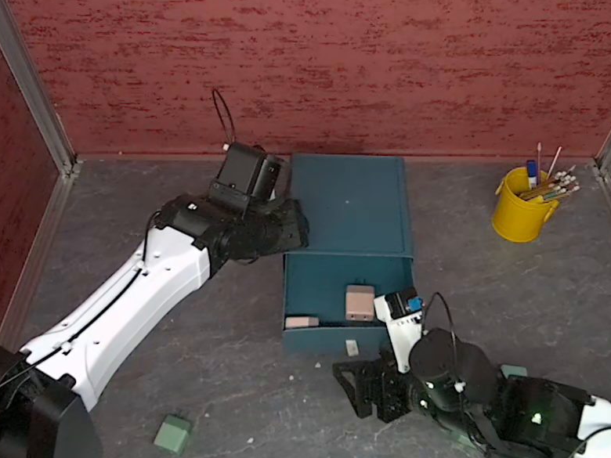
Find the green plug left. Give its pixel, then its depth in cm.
(174, 434), 84.2 cm
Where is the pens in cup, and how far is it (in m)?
(552, 182), 0.973 m
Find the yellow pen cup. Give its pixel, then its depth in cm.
(518, 218), 105.9 cm
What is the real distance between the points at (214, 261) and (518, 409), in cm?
33.5
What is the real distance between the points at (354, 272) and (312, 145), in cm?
45.5
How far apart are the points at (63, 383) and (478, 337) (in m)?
0.723
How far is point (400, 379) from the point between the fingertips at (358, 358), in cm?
10.6
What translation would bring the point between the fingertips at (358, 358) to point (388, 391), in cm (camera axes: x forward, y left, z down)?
-10.3, -2.6, 1.0
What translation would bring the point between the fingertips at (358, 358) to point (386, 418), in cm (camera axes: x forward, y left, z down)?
-10.3, -2.4, 4.1
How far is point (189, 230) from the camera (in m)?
0.566
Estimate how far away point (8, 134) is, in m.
1.054
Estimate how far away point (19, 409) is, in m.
0.486
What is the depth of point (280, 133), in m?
1.225
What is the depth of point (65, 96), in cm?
115.1
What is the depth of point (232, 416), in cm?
88.4
